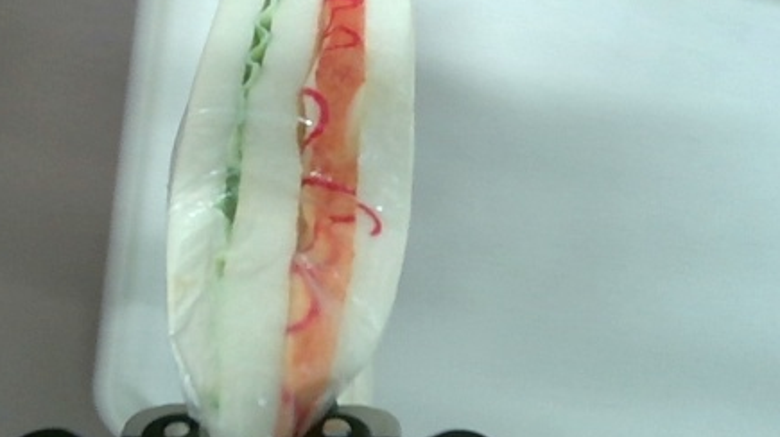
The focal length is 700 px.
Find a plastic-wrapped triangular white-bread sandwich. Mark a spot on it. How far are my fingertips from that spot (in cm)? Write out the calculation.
Where the fingertips would meet: at (277, 375), depth ≈ 16.3 cm
Plastic-wrapped triangular white-bread sandwich: at (291, 187), depth ≈ 13.5 cm
Forward = object depth - fingertip depth = 13.5 - 16.3 = -2.8 cm
Right of the fingertips ≈ 0.5 cm
Down from the fingertips ≈ -4.6 cm
Straight-line distance = sqrt(forward^2 + right^2 + down^2) = sqrt((-2.8)^2 + 0.5^2 + (-4.6)^2) = 5.4 cm
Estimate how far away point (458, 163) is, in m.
0.290
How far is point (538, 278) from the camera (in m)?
0.303
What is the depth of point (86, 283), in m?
0.315
